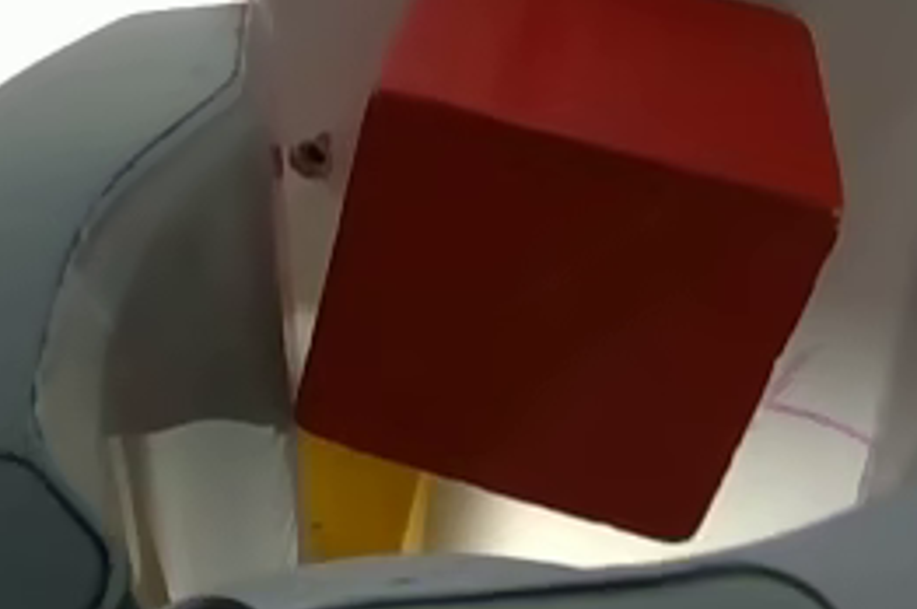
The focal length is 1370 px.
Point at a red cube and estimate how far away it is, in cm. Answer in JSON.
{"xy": [572, 229], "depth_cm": 11.2}
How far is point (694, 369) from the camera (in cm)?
11.4
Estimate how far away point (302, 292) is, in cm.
17.7
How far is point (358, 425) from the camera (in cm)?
12.5
